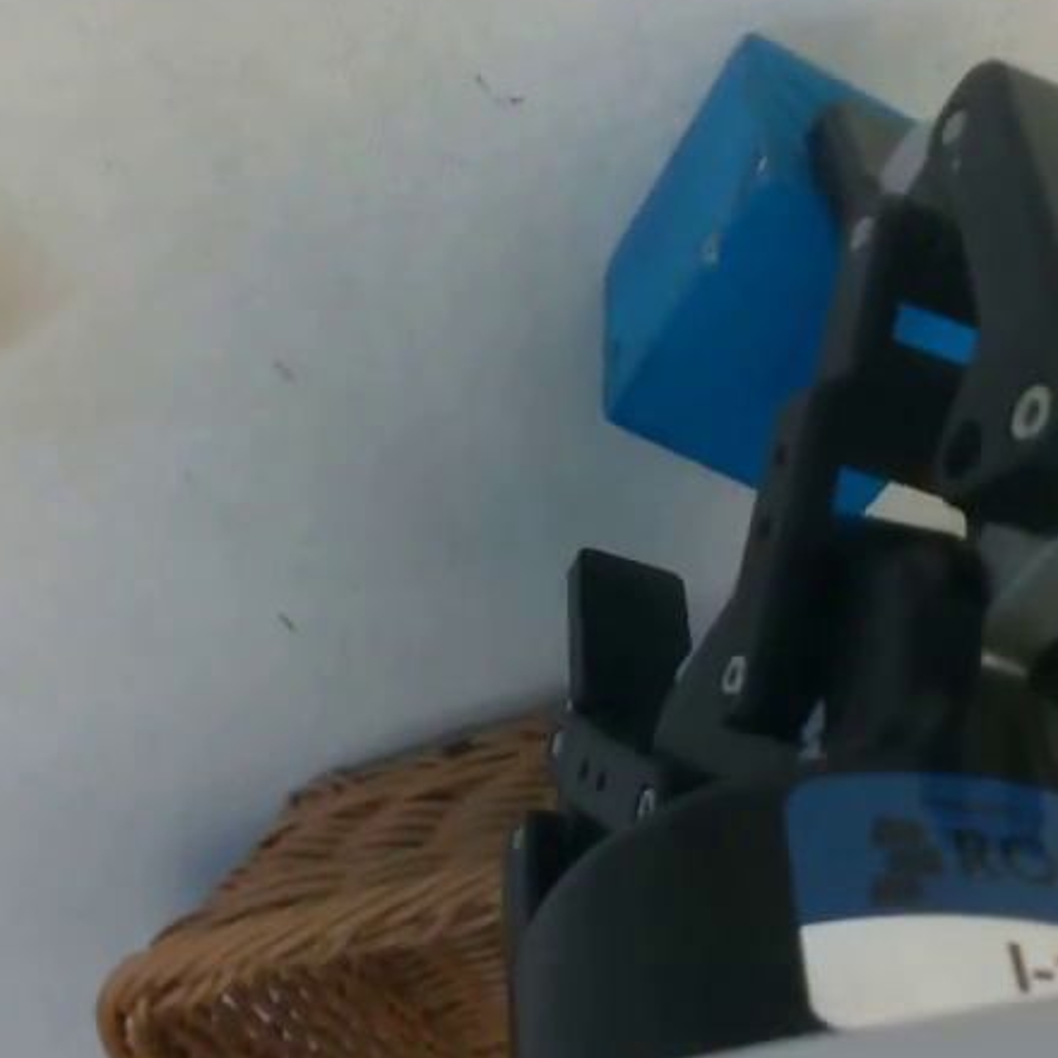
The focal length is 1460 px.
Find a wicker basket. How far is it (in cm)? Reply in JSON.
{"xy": [330, 984], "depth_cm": 38.7}
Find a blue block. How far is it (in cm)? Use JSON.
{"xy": [720, 275], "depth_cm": 20.3}
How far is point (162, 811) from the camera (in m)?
0.383
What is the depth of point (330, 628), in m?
0.336
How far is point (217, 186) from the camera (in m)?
0.263
